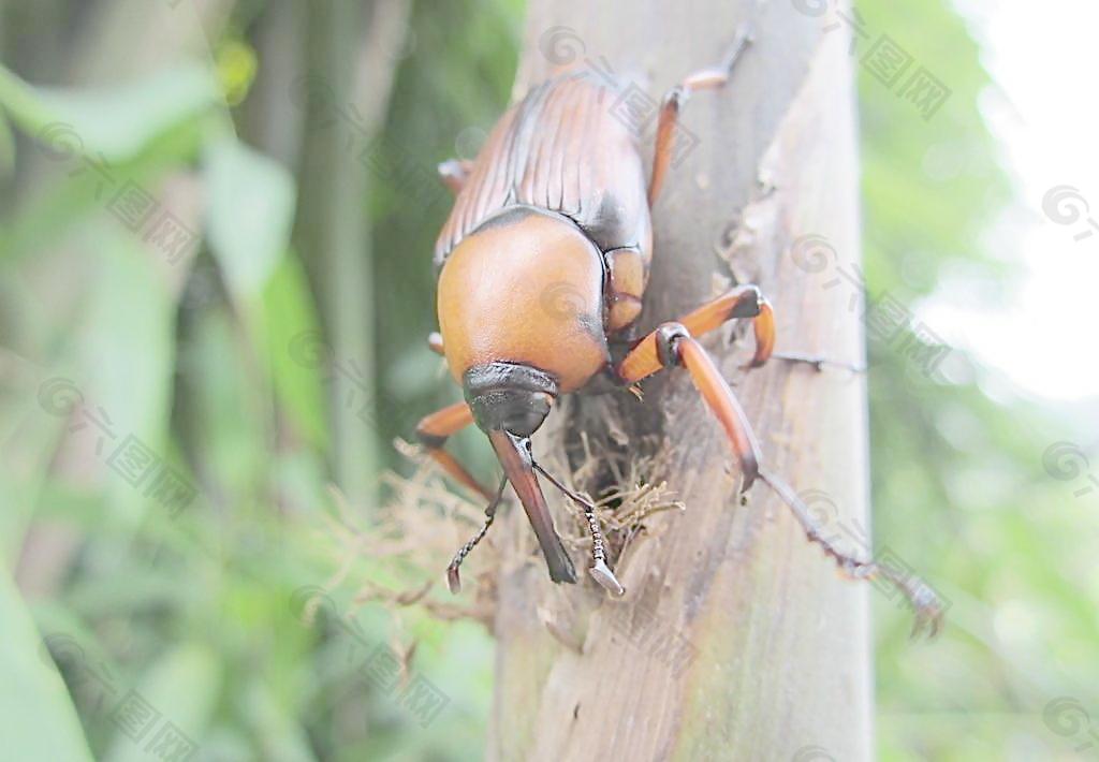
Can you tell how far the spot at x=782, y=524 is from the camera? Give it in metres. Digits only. 0.085
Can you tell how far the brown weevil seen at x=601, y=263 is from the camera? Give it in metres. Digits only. 0.097
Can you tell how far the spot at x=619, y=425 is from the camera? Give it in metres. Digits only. 0.093
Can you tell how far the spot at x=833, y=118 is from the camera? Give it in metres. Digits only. 0.096
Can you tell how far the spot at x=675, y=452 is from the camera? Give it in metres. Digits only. 0.087
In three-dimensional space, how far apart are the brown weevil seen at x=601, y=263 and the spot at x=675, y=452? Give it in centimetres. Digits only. 1.7
